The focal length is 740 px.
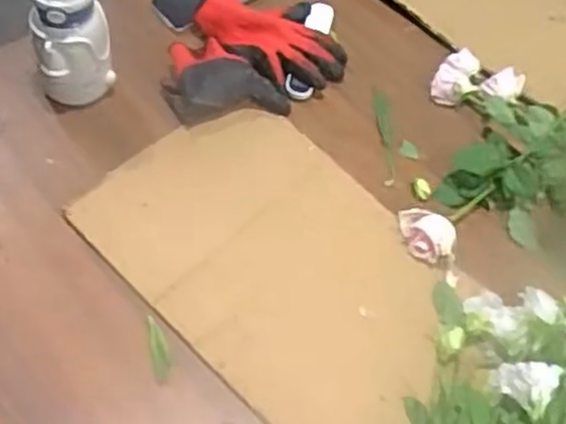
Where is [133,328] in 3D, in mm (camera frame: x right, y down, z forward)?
(-153, 117, 763)

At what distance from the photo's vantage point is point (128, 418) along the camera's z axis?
0.72 metres

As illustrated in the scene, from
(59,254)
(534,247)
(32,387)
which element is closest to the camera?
(32,387)

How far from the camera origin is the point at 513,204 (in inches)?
34.63

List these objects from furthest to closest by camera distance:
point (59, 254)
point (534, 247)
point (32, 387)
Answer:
1. point (534, 247)
2. point (59, 254)
3. point (32, 387)

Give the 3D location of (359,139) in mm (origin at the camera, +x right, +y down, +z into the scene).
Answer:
(96, -93, 930)

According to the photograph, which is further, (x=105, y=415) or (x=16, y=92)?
(x=16, y=92)

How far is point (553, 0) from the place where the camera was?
41.73 inches

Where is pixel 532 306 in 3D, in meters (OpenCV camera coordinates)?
(0.250, 0.094, 0.760)

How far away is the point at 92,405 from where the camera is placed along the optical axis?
2.367 ft

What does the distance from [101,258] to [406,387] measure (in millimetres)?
344

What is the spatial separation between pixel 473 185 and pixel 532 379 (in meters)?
0.25

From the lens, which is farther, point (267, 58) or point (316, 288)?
point (267, 58)

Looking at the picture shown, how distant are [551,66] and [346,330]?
532 millimetres

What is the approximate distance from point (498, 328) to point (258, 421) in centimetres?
25.8

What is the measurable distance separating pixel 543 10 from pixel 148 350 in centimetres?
73.9

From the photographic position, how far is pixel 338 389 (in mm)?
755

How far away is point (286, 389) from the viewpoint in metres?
0.75

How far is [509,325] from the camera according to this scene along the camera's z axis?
2.507 feet

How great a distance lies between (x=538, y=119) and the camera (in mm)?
925

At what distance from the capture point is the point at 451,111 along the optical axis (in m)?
0.95

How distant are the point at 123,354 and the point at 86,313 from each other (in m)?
0.06

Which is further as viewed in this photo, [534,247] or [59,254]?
[534,247]
